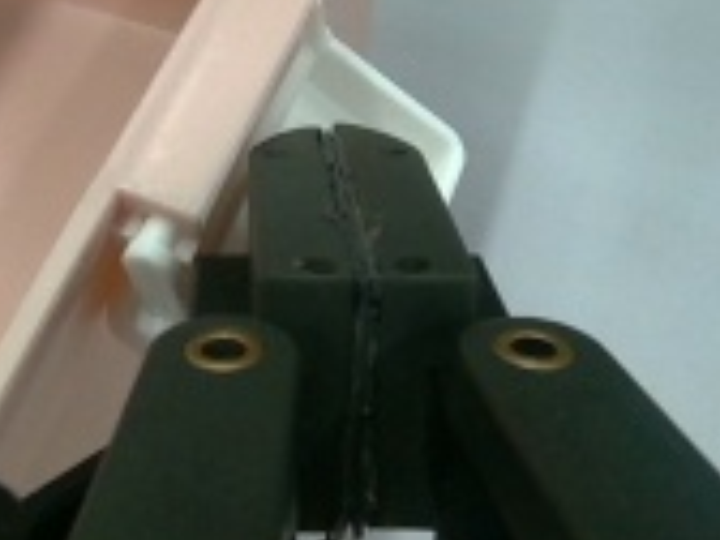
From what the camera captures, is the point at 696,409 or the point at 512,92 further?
the point at 512,92

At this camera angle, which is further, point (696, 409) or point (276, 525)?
point (696, 409)

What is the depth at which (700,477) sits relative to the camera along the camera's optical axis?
6.5 centimetres

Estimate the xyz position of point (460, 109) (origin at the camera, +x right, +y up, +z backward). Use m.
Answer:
(0.026, 0.043, -0.252)

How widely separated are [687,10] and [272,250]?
22.8 cm

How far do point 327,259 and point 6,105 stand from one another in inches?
7.42

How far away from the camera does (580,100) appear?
25.5 cm

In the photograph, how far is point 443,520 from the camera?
8.3 cm

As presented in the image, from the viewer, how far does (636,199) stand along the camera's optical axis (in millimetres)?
242

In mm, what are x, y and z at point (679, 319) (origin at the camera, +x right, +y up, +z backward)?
(74, -11, -227)

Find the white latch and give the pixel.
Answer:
(409, 113)

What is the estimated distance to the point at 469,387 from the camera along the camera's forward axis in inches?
2.95

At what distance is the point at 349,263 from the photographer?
0.272 ft

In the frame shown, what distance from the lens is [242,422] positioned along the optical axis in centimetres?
6.8

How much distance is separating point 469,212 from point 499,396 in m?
0.17

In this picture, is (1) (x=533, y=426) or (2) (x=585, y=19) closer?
(1) (x=533, y=426)

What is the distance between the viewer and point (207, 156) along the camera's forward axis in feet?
0.26

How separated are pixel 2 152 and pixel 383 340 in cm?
18.3
